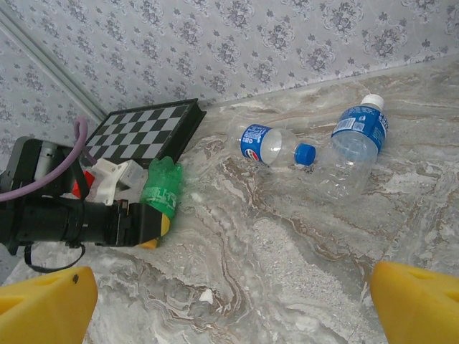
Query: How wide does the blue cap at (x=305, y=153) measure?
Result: Approx. 29 millimeters
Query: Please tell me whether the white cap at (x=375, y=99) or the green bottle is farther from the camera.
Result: The green bottle
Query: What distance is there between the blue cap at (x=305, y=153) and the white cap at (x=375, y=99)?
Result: Approx. 121 millimeters
